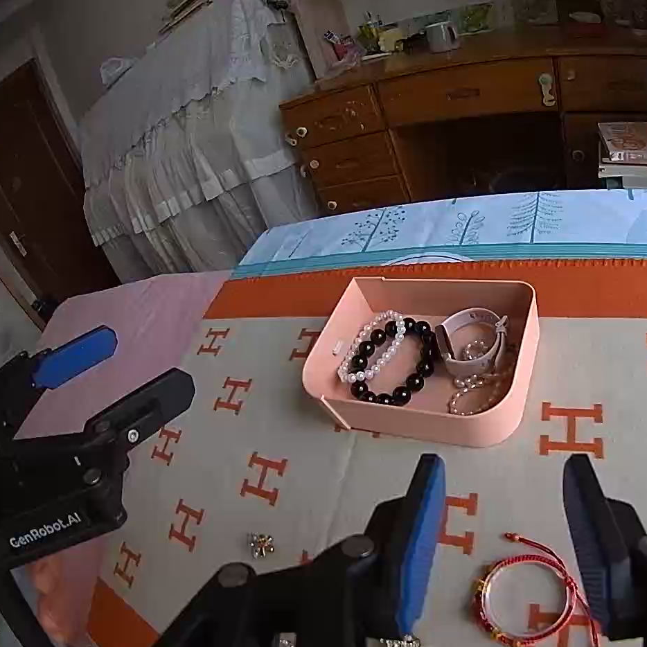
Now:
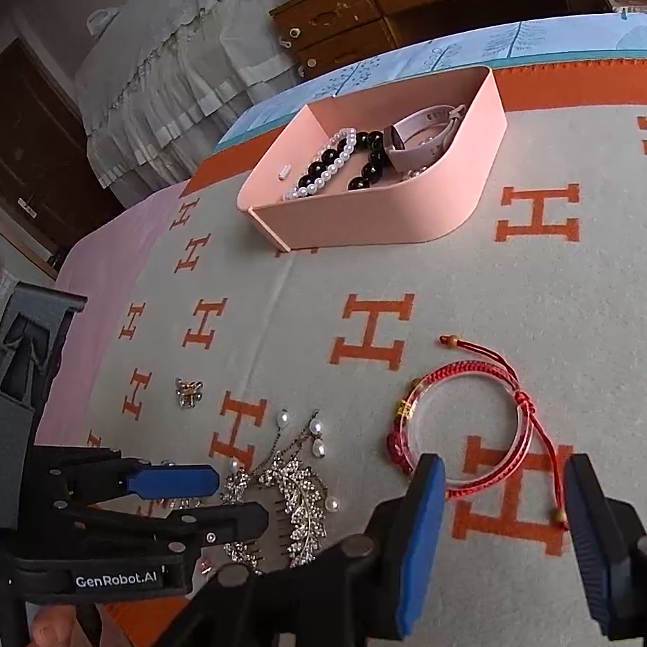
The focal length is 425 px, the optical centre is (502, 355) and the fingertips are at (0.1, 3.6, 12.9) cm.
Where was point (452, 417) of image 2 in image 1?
[518, 591]
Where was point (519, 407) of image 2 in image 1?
[568, 587]
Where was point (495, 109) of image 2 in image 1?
[534, 324]
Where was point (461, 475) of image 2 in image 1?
[527, 630]
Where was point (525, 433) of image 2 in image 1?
[571, 603]
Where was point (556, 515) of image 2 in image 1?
out of view
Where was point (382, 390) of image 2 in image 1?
[459, 570]
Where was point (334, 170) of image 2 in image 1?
[388, 358]
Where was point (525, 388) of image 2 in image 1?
[571, 573]
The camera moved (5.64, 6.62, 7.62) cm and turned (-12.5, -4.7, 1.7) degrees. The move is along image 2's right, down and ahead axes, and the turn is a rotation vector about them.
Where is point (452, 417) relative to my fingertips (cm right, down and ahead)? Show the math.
Match in image 1: (518, 591)
Lens distortion: large, but it has little effect on this depth
With the camera's turn undone = (518, 591) rotated by (12.5, 4.7, -1.7) degrees = (555, 481)
Disparity in x = 555 - 452 = 103 px
Pixels from centre = 555 - 502 = 53 px
Depth = (focal length * move right - pixels from centre * move ahead) / disparity = (425 * 5.64 - 53 * 7.62) / 103 = (2397 - 403.86) / 103 = 1993.14 / 103 = 19.4 cm
Right of the camera = (x - centre x) * depth / focal length = (452 - 502) * 19.4 / 425 = -2.3 cm
Down from the camera = (y - centre y) * depth / focal length = (417 - 355) * 19.4 / 425 = 2.8 cm
From the fingertips = (right, down, depth) - fingertips = (-2.3, 2.8, 19.4) - (0.1, 3.6, 12.9) = (-2.4, -0.8, 6.5) cm
Between the fingers? no
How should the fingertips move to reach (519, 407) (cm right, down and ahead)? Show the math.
Match in image 1: (568, 587)
Lens distortion: too large to triangulate
Depth ~ 17.5 cm
Right of the camera = (x - centre x) * depth / focal length = (519 - 502) * 17.5 / 425 = 0.7 cm
Down from the camera = (y - centre y) * depth / focal length = (407 - 355) * 17.5 / 425 = 2.1 cm
From the fingertips = (right, down, depth) - fingertips = (0.7, 2.1, 17.5) - (0.1, 3.6, 12.9) = (0.6, -1.5, 4.6) cm
Between the fingers? no
